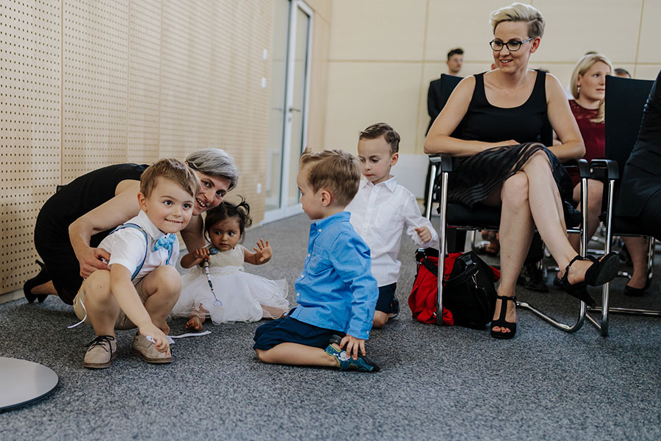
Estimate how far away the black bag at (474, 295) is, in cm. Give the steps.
Edges: (471, 251), (471, 328)
True size ≈ 28.5 cm
Size in the image = 328 - 251 = 77 px
Focal length ≈ 570 px
Distance from the camera = focal length * true size / size in the image = 570 * 28.5 / 77 = 211.0 cm
